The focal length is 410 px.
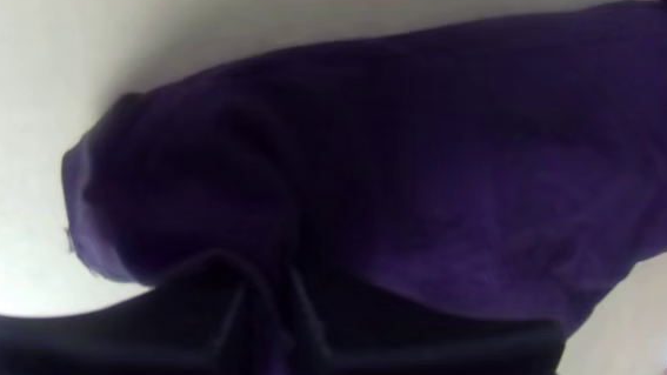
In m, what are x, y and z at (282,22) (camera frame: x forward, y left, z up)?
(0.126, 0.016, 0.054)

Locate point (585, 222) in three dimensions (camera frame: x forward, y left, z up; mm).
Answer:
(196, -142, -22)

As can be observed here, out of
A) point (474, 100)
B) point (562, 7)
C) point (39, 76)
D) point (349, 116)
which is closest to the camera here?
point (39, 76)

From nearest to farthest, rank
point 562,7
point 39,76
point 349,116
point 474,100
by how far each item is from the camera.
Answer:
1. point 39,76
2. point 349,116
3. point 474,100
4. point 562,7

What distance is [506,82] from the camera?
16.6 centimetres

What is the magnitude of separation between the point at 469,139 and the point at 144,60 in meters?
0.122

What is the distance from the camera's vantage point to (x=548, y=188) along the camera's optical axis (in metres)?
0.179

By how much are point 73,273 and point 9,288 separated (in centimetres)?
2.5

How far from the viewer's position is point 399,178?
14.3 centimetres

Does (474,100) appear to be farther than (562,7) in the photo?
No

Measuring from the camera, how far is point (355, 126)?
133 millimetres

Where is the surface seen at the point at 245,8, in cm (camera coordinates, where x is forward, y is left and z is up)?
(12.0, 2.7, 5.8)

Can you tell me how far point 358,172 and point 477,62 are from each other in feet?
0.241

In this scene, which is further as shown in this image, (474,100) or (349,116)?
(474,100)

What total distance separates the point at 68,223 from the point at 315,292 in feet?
0.263

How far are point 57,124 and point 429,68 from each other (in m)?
0.131

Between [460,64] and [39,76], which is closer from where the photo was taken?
[39,76]

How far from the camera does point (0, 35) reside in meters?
0.087

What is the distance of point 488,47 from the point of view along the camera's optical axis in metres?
0.162

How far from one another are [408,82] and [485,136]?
0.043 metres

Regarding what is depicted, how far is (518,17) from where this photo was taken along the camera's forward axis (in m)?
0.173

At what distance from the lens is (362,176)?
0.137 m

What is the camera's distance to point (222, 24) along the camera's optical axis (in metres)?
0.118
